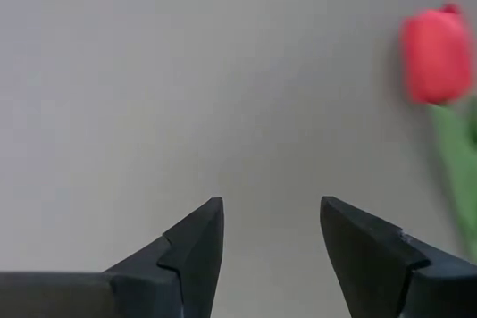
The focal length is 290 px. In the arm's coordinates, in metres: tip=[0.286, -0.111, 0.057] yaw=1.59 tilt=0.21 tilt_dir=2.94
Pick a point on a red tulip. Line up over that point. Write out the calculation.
Red tulip: at (436, 32)
Going straight down, the gripper lands at: (255, 179)
Gap right in the picture ~ 0.087 m
Gap up in the picture ~ 0.077 m
Picture right, in the arm's axes = (cos(yaw), sin(yaw)) = (cos(1.59), sin(1.59)) = (-0.019, 1.000)
Picture up, in the arm's axes = (-sin(yaw), cos(yaw)) = (-1.000, -0.019)
Move = gap right * picture right + gap up * picture up = 0.087 * (-0.019, 1.000) + 0.077 * (-1.000, -0.019) = (-0.079, 0.086) m
Goal = tip + move = (0.286, -0.111) + (-0.079, 0.086) = (0.207, -0.025) m
Length of the move = sqrt((-0.079)**2 + 0.086**2) = 0.117 m
Already lined up (within 0.02 m)? 0.117 >= 0.02, so no
